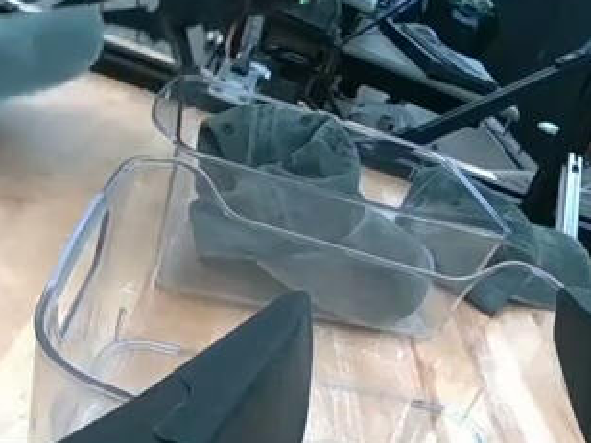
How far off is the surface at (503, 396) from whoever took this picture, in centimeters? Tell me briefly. Around 42.6 cm.
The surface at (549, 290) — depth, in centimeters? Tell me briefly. Approximately 58.0 cm.
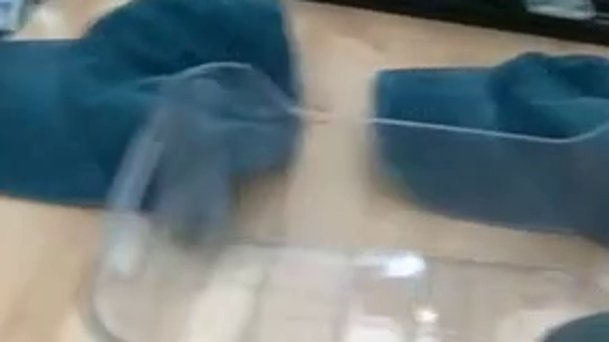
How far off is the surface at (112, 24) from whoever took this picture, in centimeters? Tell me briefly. Around 45.5 cm.
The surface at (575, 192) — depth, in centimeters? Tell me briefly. Approximately 38.3 cm.
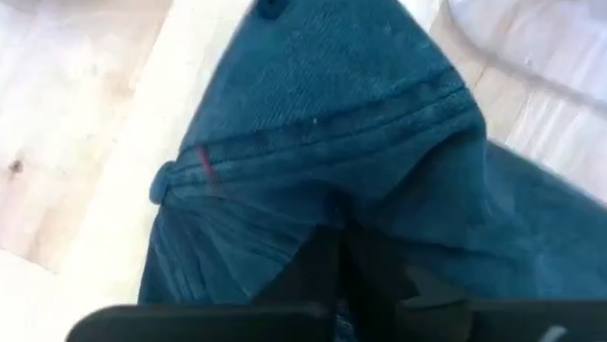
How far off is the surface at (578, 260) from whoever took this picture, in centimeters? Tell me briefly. Around 11.9 cm.
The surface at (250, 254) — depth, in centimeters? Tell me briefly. Approximately 10.6 cm.
